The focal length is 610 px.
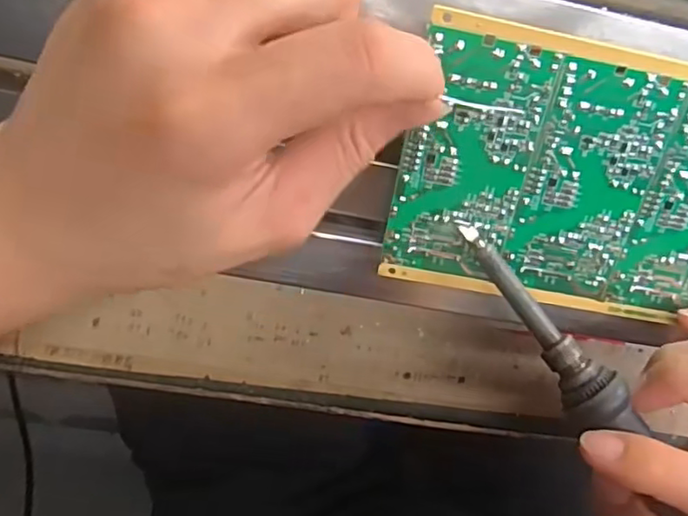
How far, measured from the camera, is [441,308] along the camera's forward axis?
28.8 centimetres

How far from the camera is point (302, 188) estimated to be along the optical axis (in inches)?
6.80

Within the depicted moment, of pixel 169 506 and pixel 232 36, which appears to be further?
pixel 169 506

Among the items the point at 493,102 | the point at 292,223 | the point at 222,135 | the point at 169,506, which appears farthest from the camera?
the point at 169,506

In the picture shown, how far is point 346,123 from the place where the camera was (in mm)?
169

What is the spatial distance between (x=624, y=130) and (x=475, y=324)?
0.401ft

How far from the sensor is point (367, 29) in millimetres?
135

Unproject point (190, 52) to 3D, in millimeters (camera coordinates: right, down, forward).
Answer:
(-32, -43, 134)

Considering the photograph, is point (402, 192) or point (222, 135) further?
point (402, 192)

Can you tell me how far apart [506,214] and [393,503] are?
1.160 ft

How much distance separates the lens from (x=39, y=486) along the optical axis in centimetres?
109.6

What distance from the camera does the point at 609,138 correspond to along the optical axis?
19.7cm

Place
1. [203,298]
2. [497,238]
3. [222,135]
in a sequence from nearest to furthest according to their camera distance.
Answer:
[222,135] < [497,238] < [203,298]

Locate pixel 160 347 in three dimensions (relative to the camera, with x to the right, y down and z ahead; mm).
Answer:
(-83, 41, 292)

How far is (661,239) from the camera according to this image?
0.694 feet

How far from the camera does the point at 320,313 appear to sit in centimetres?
28.9

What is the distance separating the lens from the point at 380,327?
0.289m

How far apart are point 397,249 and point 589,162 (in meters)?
0.074

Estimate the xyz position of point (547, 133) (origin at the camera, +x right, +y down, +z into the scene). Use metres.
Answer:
(0.068, -0.042, 0.198)

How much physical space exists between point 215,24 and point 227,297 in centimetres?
16.7

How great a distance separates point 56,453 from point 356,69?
1161 millimetres

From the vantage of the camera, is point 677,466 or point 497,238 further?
point 497,238

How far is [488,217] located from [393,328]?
0.307ft
